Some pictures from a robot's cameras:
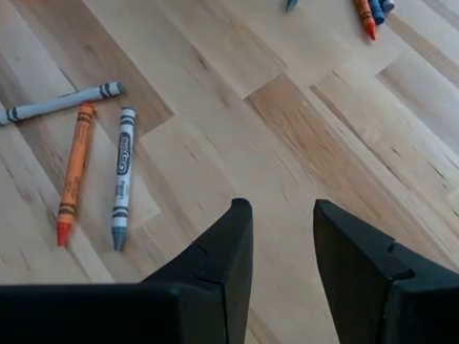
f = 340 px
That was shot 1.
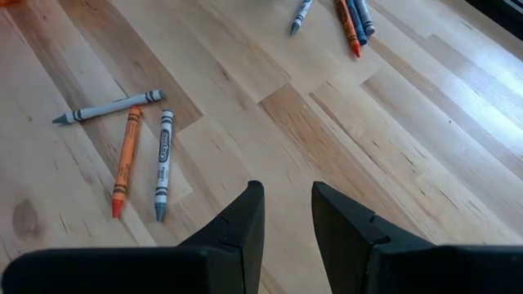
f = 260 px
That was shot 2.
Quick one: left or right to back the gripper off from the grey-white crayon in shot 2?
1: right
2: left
1
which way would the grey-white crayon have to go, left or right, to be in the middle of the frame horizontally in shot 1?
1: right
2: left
1
